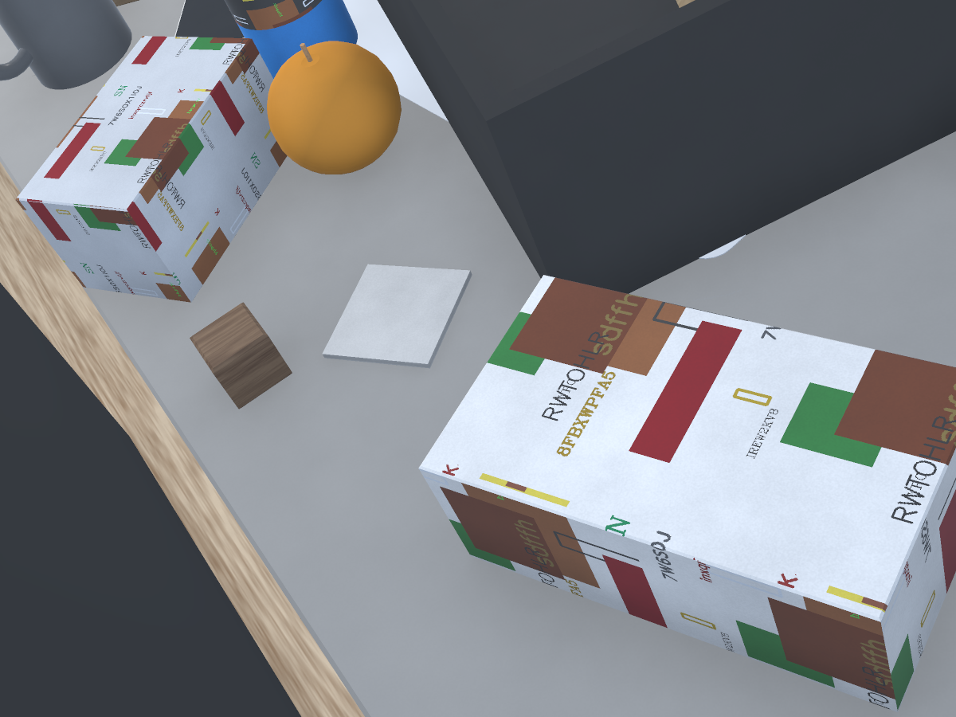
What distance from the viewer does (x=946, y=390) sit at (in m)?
0.449

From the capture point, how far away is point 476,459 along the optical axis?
0.491 m

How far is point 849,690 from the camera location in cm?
45.7

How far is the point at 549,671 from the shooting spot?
50.1 centimetres

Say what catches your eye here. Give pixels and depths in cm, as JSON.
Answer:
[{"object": "block", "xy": [240, 355], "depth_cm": 61.6}, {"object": "tile", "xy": [397, 315], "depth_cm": 63.7}]

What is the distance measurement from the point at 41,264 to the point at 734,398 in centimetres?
188.5

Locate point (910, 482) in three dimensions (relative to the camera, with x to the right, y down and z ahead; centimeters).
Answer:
(13.6, 3.9, 43.2)

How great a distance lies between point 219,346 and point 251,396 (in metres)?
0.028

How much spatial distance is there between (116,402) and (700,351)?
1.547 metres

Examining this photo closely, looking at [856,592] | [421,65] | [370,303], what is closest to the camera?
[856,592]

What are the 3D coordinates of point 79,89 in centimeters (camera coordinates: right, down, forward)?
(-24.9, -16.8, 85.7)

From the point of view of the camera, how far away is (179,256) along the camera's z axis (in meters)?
0.681

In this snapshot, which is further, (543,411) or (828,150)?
(828,150)

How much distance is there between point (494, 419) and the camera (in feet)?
1.642

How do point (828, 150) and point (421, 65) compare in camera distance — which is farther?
point (421, 65)

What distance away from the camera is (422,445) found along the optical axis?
0.587 meters

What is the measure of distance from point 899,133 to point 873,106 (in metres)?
0.024

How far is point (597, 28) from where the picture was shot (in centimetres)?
72.9
